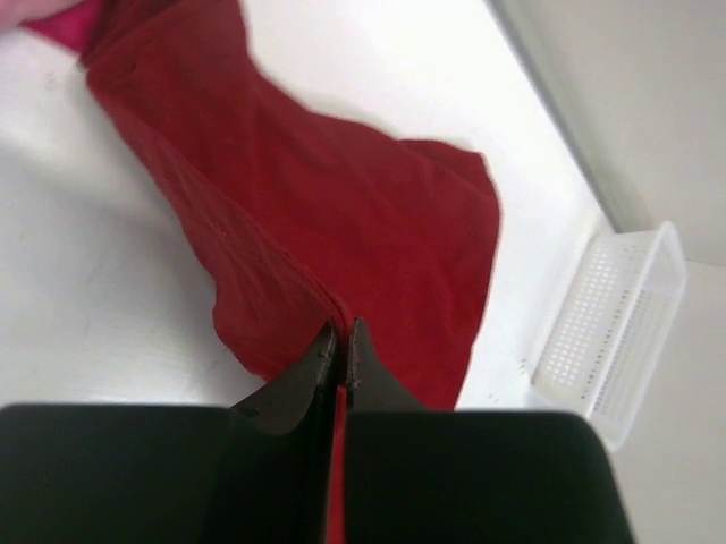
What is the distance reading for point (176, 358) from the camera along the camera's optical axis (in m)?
0.305

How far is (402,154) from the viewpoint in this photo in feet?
1.248

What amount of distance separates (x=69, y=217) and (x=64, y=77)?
7.2cm

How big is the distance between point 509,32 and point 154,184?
15.67 inches

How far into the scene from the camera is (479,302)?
48.0 centimetres

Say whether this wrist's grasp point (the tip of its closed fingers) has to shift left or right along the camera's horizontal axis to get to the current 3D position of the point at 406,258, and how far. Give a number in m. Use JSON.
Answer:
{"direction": "right", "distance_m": 0.047}

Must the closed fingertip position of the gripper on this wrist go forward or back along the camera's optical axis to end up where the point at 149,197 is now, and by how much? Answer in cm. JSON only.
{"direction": "forward", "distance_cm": 11.9}

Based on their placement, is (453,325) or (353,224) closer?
(353,224)

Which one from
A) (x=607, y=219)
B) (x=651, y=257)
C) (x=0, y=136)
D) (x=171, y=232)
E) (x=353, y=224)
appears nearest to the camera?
(x=0, y=136)

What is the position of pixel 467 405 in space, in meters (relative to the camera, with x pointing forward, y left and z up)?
(0.591, -0.139, -0.172)

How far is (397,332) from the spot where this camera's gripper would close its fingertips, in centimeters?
28.7

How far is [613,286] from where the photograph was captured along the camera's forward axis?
666mm

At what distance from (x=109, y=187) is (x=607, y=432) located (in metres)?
0.852

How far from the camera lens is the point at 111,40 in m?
0.226

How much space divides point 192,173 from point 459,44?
1.006 feet

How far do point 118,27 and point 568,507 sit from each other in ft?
0.916

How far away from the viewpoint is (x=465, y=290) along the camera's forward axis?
1.535 ft

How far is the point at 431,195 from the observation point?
40.8 centimetres

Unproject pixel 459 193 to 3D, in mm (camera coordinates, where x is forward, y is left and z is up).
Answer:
(420, -91, 78)

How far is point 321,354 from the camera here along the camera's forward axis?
0.110 metres

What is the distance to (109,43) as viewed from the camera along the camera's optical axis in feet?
0.742

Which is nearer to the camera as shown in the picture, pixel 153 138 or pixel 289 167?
pixel 153 138

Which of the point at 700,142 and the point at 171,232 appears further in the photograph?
the point at 700,142

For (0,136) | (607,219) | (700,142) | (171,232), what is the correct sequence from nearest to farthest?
(0,136), (171,232), (700,142), (607,219)

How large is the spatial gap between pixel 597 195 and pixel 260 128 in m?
0.617

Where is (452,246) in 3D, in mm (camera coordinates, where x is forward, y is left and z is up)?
(443, -88, 30)

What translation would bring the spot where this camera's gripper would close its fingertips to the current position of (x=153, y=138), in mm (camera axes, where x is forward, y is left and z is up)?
(83, 104, 89)
